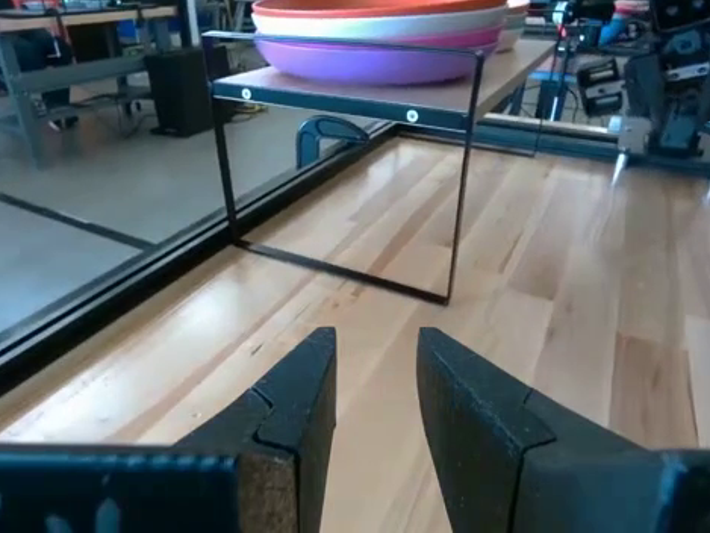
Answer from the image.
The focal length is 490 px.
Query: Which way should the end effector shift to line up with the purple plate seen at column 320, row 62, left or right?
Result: From what I can see, left.
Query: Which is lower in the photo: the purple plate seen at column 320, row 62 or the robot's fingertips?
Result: The robot's fingertips are lower in the photo.
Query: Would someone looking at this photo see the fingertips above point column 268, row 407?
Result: Yes.
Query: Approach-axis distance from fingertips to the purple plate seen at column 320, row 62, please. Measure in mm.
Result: Approx. 263 mm.
